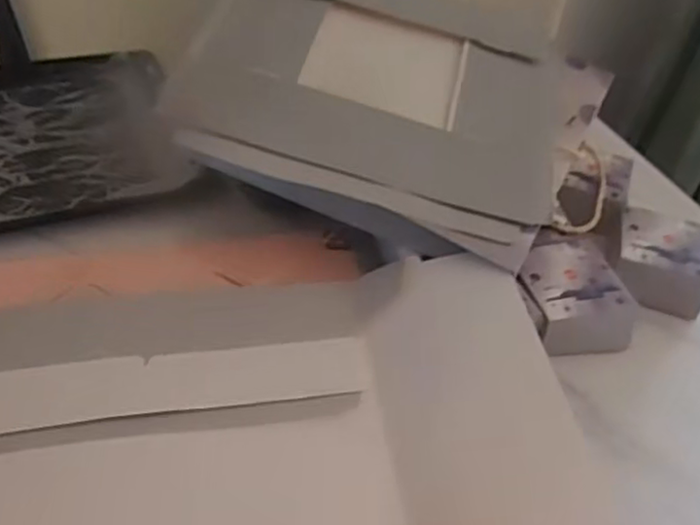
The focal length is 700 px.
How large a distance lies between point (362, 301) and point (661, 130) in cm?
124.4

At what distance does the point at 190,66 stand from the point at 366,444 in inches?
14.02

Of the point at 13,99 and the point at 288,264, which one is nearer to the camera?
the point at 288,264

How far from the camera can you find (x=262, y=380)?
50.9 centimetres

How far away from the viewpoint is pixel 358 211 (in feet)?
1.97

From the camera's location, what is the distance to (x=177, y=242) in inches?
24.80

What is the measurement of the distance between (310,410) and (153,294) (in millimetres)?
175

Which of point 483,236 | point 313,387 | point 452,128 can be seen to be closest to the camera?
point 313,387

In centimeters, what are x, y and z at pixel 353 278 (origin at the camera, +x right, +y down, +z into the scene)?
(0.3, 1.3, 58.0)

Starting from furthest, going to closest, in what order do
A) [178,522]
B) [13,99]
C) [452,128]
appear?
1. [13,99]
2. [452,128]
3. [178,522]

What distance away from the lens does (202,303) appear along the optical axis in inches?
22.49

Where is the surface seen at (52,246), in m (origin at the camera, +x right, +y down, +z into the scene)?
(-0.257, -0.014, 0.619)

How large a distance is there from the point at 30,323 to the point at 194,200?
0.619 feet

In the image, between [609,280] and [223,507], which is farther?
[609,280]

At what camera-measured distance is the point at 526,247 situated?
571 mm

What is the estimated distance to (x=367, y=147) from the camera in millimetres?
630

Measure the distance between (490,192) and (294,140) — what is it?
18.1 centimetres

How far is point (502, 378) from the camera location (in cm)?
49.8

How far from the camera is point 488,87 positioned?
0.69 meters

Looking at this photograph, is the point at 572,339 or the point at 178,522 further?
the point at 572,339

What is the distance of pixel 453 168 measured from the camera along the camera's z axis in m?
0.63

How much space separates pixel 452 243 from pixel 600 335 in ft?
0.47

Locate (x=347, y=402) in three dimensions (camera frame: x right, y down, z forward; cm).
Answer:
(-0.2, 10.1, 50.3)
